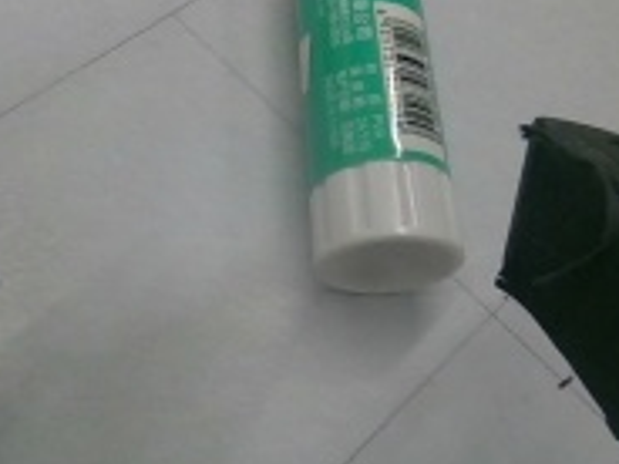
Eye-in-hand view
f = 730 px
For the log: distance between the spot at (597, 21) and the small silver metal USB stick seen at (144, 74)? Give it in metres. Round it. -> I can't tell, because I don't see any small silver metal USB stick.
